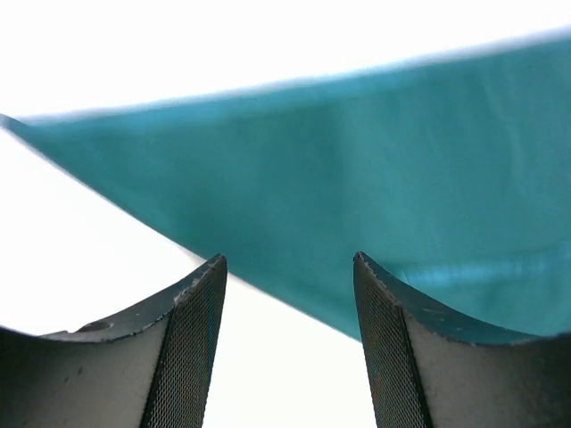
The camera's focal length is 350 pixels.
Prompt: So how far away from us is the napkin at (357,196) in this picture?
(A) 137 millimeters
(B) 234 millimeters
Response: B

Prompt: Which of the spot at pixel (502,402) and the spot at pixel (279,20) is the camera farther from?
(A) the spot at pixel (279,20)
(B) the spot at pixel (502,402)
Response: A

Prompt: Check if the spot at pixel (34,262) is closer to camera than the spot at pixel (398,71).
(A) No
(B) Yes
Response: B

Prompt: Measure the straight-line distance from the napkin at (357,196) to the spot at pixel (268,247).
(A) 148 millimeters
(B) 68 millimeters
(C) 320 millimeters
Response: B

Prompt: What is the distance between the camera and the spot at pixel (268,247)?
(A) 220 millimeters
(B) 118 millimeters
Response: A

Prompt: How far is the spot at pixel (398,71) to the spot at pixel (12,193)?
(A) 483 millimeters
(B) 257 millimeters
Response: B

